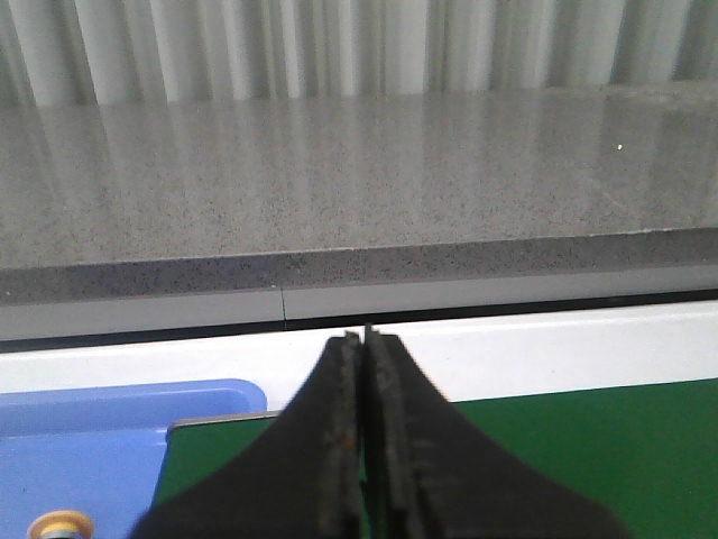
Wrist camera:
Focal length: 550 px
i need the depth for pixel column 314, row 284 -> 56.1 cm.
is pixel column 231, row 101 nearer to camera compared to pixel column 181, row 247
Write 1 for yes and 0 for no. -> 0
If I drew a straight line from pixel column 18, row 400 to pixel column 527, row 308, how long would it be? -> 49.5 cm.
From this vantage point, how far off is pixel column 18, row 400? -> 46.3 cm.
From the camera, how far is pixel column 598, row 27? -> 98.2 cm.
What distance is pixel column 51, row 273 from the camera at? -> 53.2 cm.
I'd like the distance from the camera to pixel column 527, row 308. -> 60.8 cm.
